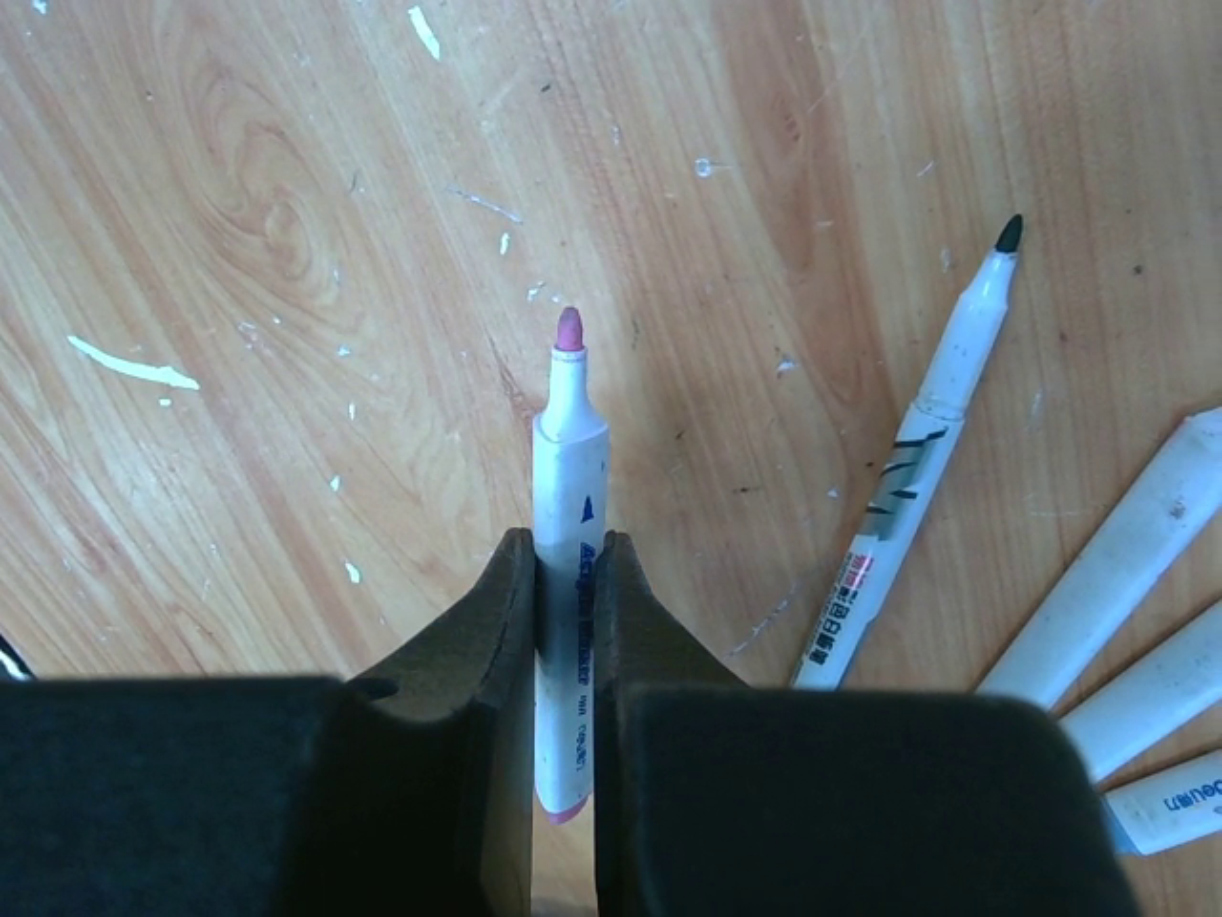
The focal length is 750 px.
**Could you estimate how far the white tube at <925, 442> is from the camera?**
Approx. 13.4 centimetres

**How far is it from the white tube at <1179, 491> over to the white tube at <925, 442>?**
Approx. 4.4 centimetres

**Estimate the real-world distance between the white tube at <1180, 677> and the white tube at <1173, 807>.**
Approx. 3.6 centimetres

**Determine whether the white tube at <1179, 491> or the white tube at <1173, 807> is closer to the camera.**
The white tube at <1179, 491>

